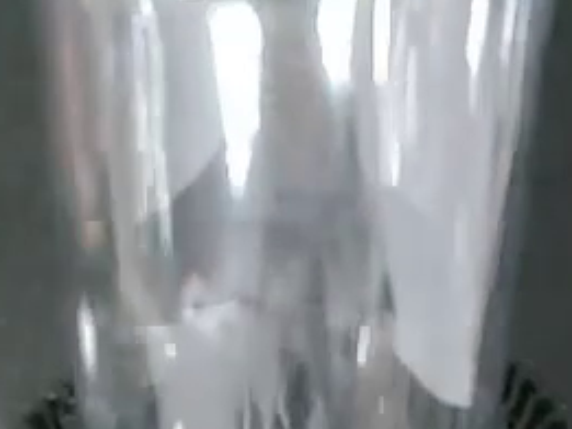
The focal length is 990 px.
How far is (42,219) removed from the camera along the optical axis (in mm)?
196

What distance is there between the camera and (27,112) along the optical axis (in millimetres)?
194

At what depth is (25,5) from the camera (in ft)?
0.63

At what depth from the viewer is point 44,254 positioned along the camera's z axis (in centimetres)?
19.7

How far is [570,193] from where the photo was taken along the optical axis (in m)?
0.19

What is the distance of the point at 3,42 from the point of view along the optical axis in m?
0.19

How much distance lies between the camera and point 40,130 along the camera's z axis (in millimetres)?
194
